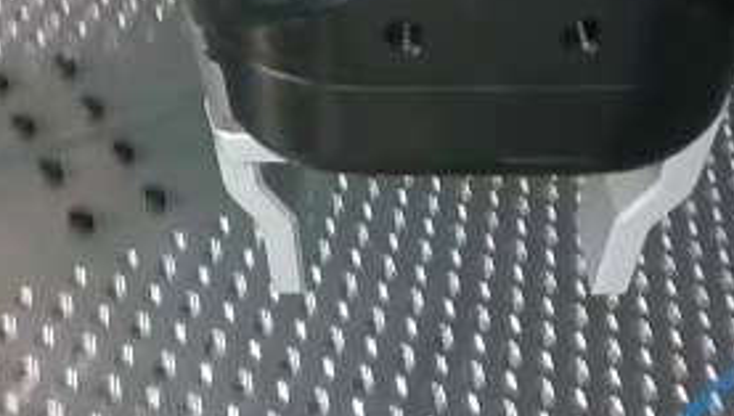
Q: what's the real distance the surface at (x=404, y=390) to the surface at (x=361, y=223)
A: About 8.2 cm
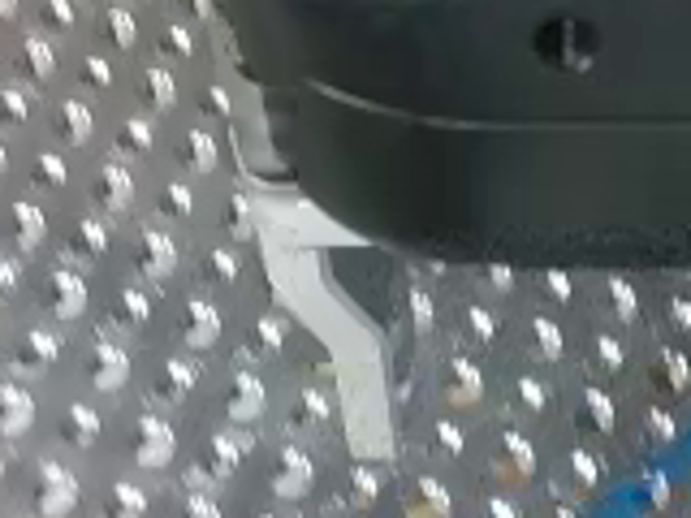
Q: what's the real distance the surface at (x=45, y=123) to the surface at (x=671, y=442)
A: About 15.6 cm
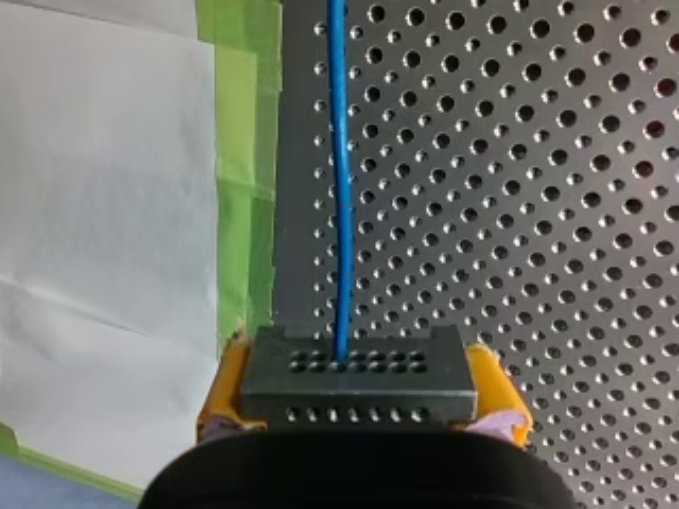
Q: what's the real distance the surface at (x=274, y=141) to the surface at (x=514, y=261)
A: About 15.6 cm
